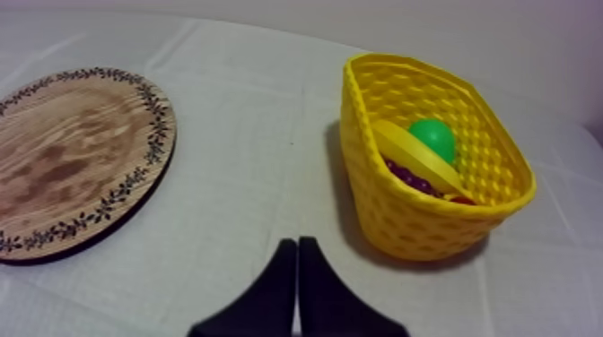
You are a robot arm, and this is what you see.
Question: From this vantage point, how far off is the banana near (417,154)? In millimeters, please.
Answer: approximately 346 mm

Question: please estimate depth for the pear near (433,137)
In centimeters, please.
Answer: approximately 37.7 cm

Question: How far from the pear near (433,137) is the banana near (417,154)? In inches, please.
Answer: approximately 1.9 in

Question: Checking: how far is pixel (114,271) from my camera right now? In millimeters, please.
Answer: approximately 250 mm

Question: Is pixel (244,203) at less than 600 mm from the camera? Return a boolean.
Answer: true

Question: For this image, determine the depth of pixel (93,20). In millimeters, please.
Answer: approximately 543 mm

